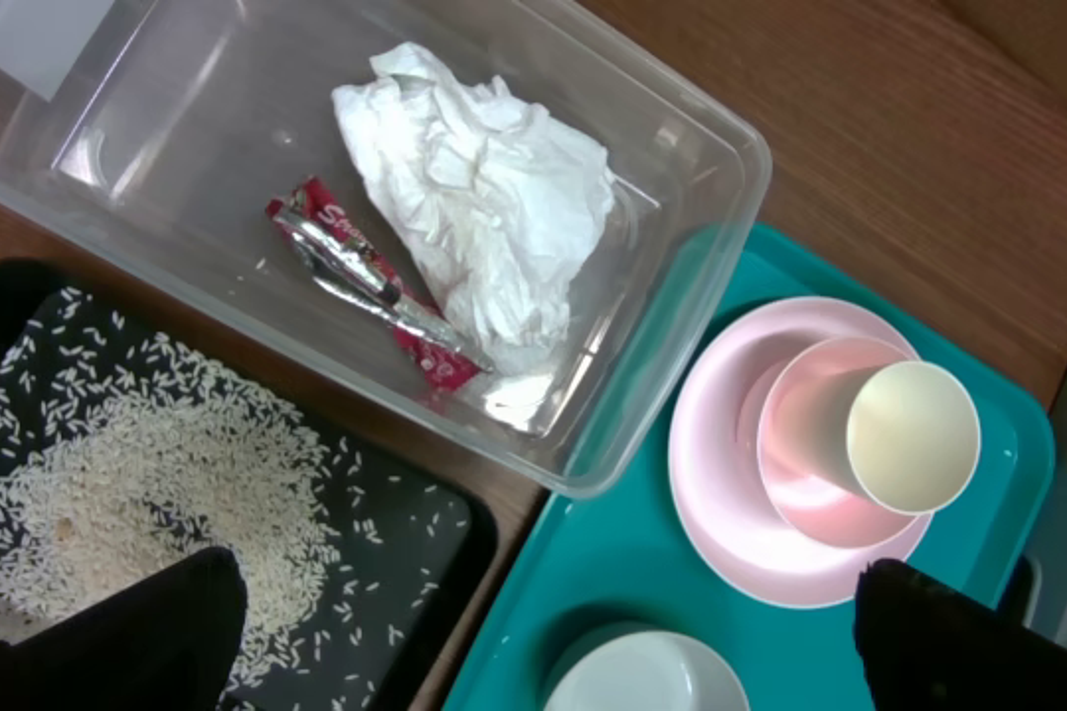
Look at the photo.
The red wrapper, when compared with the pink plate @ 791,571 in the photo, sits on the left.
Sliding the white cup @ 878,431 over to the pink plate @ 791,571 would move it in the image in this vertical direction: down.
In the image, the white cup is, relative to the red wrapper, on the right.
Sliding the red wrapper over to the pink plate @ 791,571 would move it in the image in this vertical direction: down.
